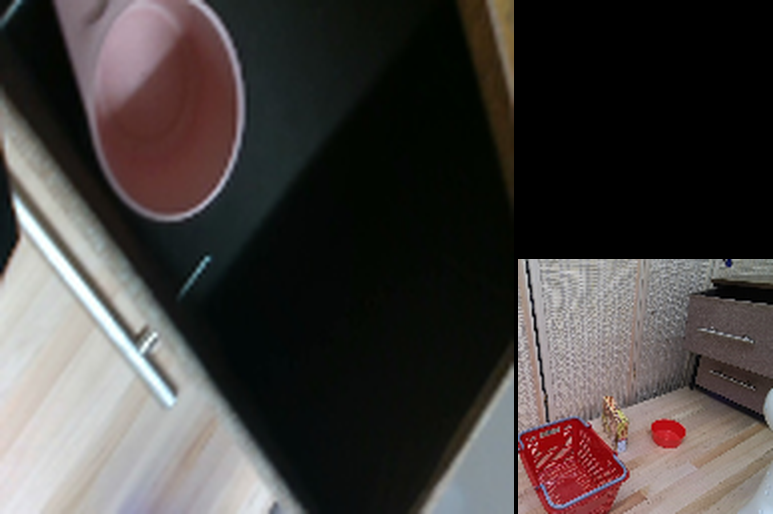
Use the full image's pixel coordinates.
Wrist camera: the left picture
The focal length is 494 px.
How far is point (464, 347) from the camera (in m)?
0.29
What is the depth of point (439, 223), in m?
0.34
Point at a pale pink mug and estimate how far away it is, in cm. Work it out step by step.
Pixel: (166, 106)
Edges: (91, 117), (238, 77)
Size in the image = sqrt((238 - 91)^2 + (117 - 77)^2) = 152 px
True size ≈ 8.0 cm
Depth = focal length * true size / size in the image = 494 * 8.0 / 152 = 26.0 cm
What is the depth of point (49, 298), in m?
0.27
